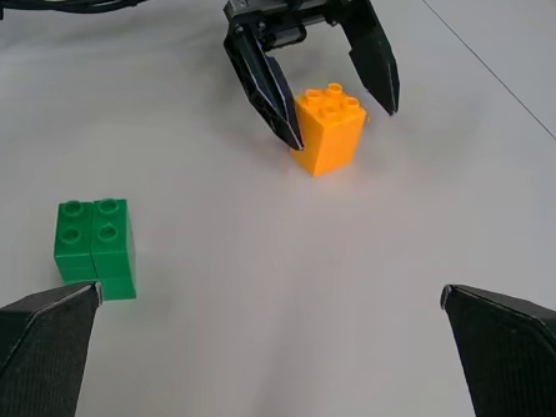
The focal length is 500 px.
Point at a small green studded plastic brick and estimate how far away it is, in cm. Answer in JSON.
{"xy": [114, 244], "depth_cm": 20.7}
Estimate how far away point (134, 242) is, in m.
0.255
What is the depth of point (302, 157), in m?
0.293
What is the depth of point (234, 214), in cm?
27.1
